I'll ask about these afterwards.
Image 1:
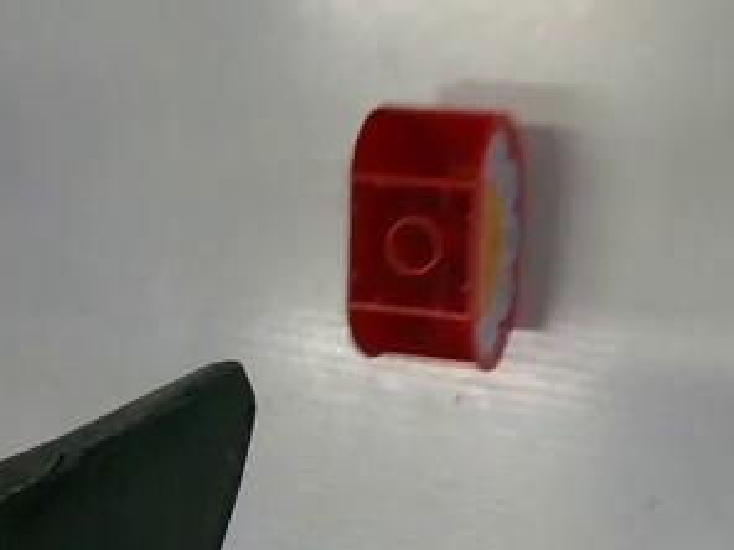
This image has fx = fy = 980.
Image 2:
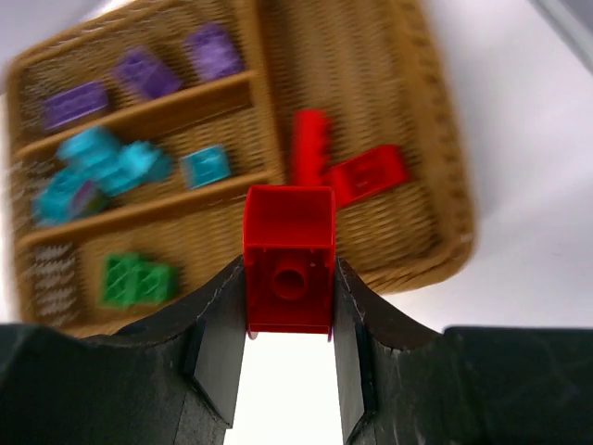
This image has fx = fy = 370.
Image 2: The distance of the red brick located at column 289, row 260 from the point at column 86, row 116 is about 34.3 centimetres.
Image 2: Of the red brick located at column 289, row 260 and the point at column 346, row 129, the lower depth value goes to the red brick located at column 289, row 260.
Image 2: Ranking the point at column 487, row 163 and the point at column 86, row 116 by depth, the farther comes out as the point at column 86, row 116.
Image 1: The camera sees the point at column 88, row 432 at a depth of 12.2 centimetres.
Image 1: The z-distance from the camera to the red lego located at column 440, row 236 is 21.1 centimetres.
